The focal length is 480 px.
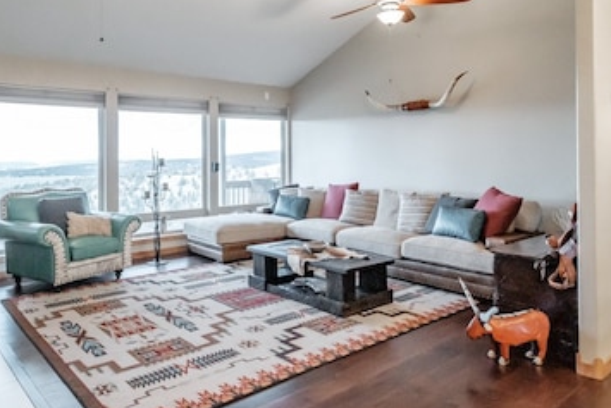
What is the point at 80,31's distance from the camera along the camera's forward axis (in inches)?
203

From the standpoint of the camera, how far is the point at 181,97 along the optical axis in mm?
6668

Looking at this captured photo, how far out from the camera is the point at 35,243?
4.60 metres

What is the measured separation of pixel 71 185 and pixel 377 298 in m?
4.06

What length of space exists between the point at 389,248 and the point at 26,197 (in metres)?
3.90

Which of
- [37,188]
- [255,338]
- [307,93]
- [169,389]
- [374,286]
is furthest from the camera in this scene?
[307,93]

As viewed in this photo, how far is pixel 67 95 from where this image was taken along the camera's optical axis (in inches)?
226

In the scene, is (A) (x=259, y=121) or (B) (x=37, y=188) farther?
(A) (x=259, y=121)

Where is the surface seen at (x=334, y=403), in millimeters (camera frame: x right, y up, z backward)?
(153, -1063, -2720)

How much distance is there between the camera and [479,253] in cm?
456

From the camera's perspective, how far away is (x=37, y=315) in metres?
4.07

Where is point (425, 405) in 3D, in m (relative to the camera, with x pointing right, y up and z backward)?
(0.64, -1.06, -2.71)

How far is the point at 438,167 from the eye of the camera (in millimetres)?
6005

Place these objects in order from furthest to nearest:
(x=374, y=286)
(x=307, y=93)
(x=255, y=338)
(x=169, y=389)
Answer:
(x=307, y=93)
(x=374, y=286)
(x=255, y=338)
(x=169, y=389)

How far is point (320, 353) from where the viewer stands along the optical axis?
3.32 m

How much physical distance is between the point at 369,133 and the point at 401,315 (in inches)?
130

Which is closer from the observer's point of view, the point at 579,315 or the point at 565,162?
the point at 579,315

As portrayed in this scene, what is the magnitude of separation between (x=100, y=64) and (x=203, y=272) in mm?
2946

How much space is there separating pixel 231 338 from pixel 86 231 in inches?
92.6

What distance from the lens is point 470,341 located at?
11.7 feet

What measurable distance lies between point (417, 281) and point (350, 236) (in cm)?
94

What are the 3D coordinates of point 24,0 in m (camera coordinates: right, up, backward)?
(-2.76, 2.00, -4.49)

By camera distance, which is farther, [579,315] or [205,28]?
[205,28]
